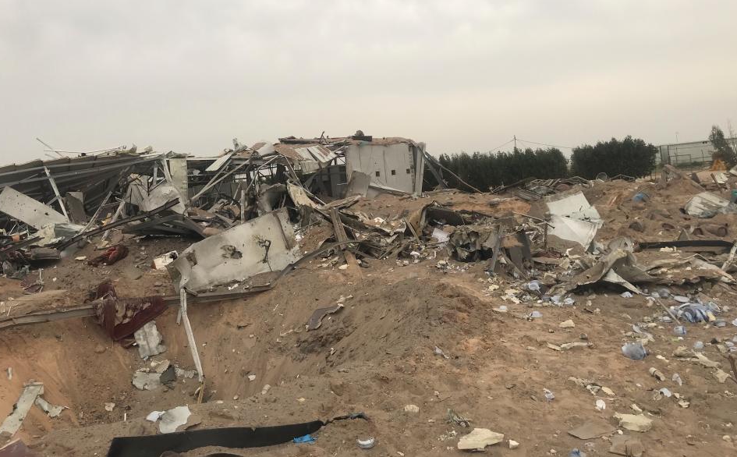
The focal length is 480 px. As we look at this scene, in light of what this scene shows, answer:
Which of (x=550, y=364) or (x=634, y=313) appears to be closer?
(x=550, y=364)

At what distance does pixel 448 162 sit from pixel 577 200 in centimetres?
1465

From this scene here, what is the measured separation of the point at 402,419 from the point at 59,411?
4682 millimetres

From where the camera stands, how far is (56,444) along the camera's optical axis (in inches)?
127

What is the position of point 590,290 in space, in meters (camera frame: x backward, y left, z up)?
(-5.86, -2.73, -0.76)

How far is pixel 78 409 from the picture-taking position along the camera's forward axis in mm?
5925

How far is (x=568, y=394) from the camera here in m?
3.66

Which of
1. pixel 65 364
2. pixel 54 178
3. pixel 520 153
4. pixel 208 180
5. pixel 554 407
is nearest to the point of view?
pixel 554 407

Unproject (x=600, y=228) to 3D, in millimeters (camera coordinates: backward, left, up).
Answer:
(-10496, -5118, 9)

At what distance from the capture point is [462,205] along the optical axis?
43.7 feet

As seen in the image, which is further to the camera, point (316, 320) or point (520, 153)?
point (520, 153)

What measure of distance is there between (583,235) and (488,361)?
548cm

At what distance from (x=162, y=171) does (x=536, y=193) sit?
11538 millimetres

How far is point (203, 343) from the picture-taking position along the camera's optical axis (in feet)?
22.7

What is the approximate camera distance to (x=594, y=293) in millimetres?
5797

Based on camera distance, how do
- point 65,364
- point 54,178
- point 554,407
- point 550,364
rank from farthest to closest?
point 54,178 → point 65,364 → point 550,364 → point 554,407

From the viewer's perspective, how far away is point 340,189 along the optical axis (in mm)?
16362

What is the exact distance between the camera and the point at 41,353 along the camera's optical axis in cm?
611

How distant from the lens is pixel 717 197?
1245cm

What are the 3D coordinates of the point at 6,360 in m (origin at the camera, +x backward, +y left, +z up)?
(-5.88, 4.47, -1.63)

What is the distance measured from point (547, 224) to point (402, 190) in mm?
10416

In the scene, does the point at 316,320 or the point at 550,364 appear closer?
the point at 550,364

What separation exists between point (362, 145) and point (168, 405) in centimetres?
1273
